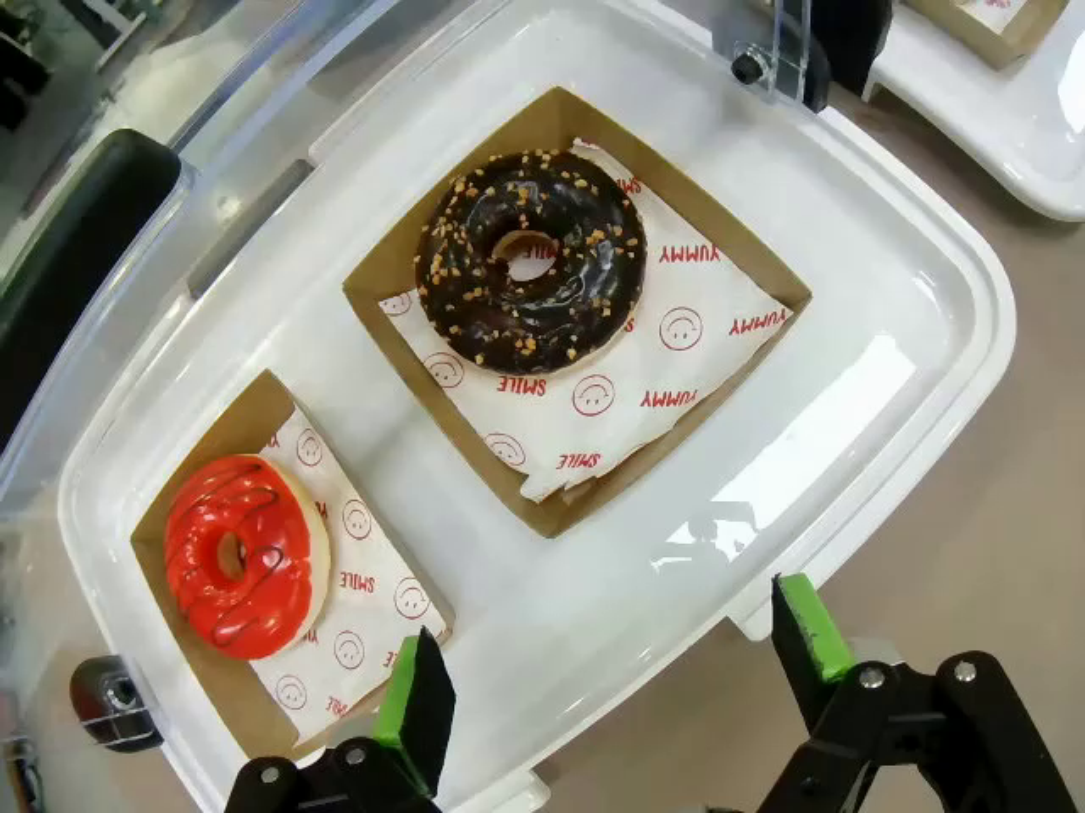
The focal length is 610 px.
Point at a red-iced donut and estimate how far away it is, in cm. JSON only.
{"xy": [246, 537], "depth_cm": 24.0}
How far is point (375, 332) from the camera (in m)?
0.240
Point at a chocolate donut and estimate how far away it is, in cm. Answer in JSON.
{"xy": [533, 326], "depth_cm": 22.5}
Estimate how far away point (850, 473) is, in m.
0.212
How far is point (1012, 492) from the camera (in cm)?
20.7
